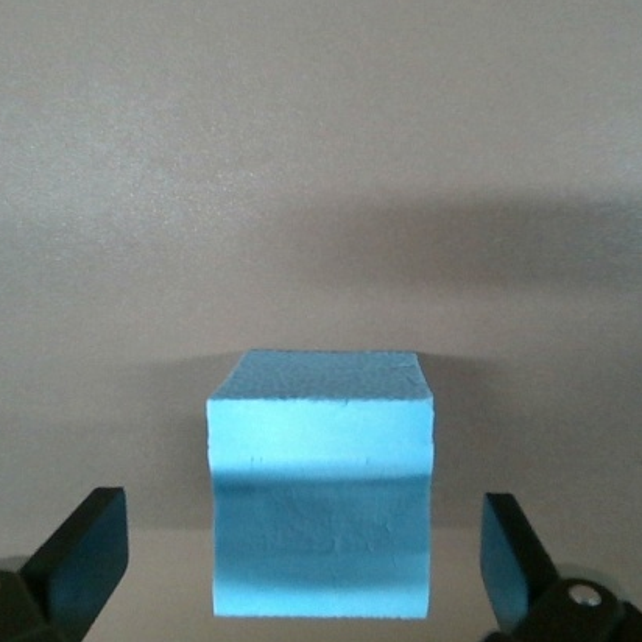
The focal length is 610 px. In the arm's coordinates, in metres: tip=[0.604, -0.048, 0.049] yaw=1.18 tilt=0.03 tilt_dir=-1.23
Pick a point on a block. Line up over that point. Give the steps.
Block: at (321, 496)
Where the gripper would land: (305, 528)
Error right in the image ≈ 0.005 m
Error up in the image ≈ 0.016 m
Image right, in the arm's axes = (cos(yaw), sin(yaw)) = (cos(1.18), sin(1.18)) = (0.381, 0.925)
Image up, in the arm's axes = (-sin(yaw), cos(yaw)) = (-0.925, 0.381)
Move = error right × image right + error up × image up = 0.005 × (0.381, 0.925) + 0.016 × (-0.925, 0.381) = (-0.013, 0.011) m
New position = tip + move = (0.604, -0.048) + (-0.013, 0.011) = (0.591, -0.037) m
Length of the move = √((-0.013)² + 0.011²) = 0.017 m
Lined up already (within 0.02 m)? 0.017 < 0.02, so yes
